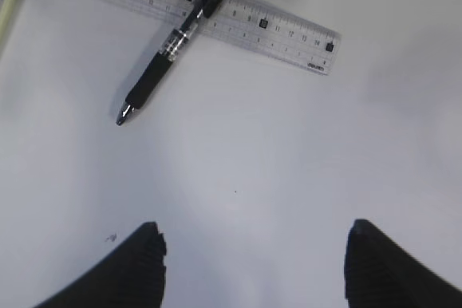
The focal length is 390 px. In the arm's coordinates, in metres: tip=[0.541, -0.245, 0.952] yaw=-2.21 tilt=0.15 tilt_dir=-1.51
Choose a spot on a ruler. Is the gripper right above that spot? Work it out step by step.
Ruler: at (215, 17)
Going straight down, the gripper lands at: (221, 113)
Error right in the image: about -0.002 m
Error up in the image: about 0.063 m
Image right, in the arm's axes = (cos(yaw), sin(yaw)) = (cos(-2.21), sin(-2.21)) = (-0.597, -0.803)
Image up, in the arm's axes = (-sin(yaw), cos(yaw)) = (0.803, -0.597)
Move = error right * image right + error up * image up = -0.002 * (-0.597, -0.803) + 0.063 * (0.803, -0.597) = (0.052, -0.036) m
Goal = tip + move = (0.541, -0.245) + (0.052, -0.036) = (0.593, -0.281) m
Length of the move = sqrt(0.052^2 + (-0.036)^2) = 0.063 m
Lined up (within 0.02 m)? 0.063 >= 0.02, so no
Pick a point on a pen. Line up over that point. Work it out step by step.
Pen: at (164, 50)
Going straight down, the gripper lands at: (221, 113)
Error right in the image: about -0.035 m
Error up in the image: about 0.042 m
Image right, in the arm's axes = (cos(yaw), sin(yaw)) = (cos(-2.21), sin(-2.21)) = (-0.597, -0.803)
Image up, in the arm's axes = (-sin(yaw), cos(yaw)) = (0.803, -0.597)
Move = error right * image right + error up * image up = -0.035 * (-0.597, -0.803) + 0.042 * (0.803, -0.597) = (0.055, 0.003) m
Goal = tip + move = (0.541, -0.245) + (0.055, 0.003) = (0.596, -0.242) m
Length of the move = sqrt(0.055^2 + 0.003^2) = 0.055 m
Lined up already (within 0.02 m)? 0.055 >= 0.02, so no
